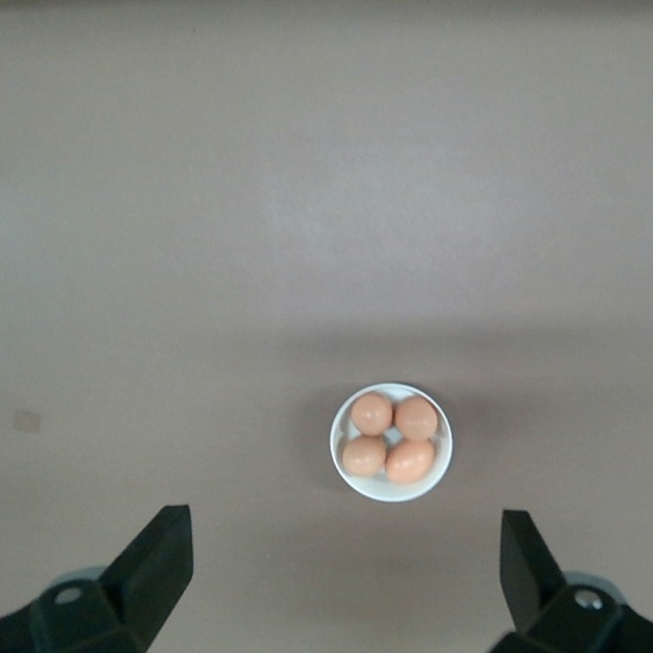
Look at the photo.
Which should you avoid if you want the larger object, the brown egg at pixel (411, 456) or the bowl at pixel (377, 486)?
Answer:
the brown egg
If a lidar swept both from the same distance, which of the bowl at pixel (377, 486) or the brown egg at pixel (411, 456) would it hit with more beams?
Answer:
the bowl
